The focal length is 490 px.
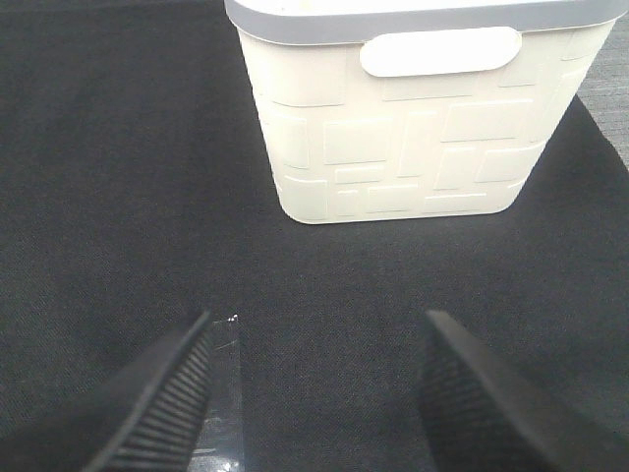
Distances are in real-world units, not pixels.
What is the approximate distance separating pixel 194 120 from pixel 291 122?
0.733 ft

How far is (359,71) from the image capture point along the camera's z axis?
0.286 metres

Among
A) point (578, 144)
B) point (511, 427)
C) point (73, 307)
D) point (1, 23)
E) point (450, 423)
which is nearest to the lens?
point (511, 427)

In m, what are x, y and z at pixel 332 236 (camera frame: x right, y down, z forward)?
(0.015, 0.015, 0.417)

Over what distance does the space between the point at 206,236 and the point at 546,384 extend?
0.918 ft

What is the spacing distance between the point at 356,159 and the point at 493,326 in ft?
0.519

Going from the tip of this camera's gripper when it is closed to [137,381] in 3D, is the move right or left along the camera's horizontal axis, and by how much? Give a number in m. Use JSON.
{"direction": "left", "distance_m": 0.030}

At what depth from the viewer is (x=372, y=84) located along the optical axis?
0.295 meters

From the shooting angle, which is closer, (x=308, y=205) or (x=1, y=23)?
(x=308, y=205)

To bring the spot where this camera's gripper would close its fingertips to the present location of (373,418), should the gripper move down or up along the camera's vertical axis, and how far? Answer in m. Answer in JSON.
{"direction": "down", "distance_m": 0.099}

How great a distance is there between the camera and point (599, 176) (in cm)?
45.3

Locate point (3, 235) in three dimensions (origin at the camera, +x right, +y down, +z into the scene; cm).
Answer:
(-26.6, 1.4, 42.5)

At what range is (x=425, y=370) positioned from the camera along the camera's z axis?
0.111m

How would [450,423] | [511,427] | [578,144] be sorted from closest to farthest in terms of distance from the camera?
[511,427] < [450,423] < [578,144]

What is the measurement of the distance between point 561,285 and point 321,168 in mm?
206

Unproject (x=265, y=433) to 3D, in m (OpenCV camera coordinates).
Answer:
(-0.031, 0.138, 0.319)

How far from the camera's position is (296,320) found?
369 mm

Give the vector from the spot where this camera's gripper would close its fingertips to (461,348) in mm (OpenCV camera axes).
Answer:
(28, -6, -24)

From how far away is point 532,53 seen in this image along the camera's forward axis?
10.92 inches

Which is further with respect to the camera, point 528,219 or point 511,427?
point 528,219

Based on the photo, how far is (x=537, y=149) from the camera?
35.2 cm

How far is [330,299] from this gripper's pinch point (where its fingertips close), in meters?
0.261

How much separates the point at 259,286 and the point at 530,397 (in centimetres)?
31.9

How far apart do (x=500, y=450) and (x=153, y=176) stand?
43.7cm

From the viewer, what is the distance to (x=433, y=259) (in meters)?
0.400

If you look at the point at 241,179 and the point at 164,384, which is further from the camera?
the point at 241,179

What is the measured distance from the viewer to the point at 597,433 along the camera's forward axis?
0.230 ft
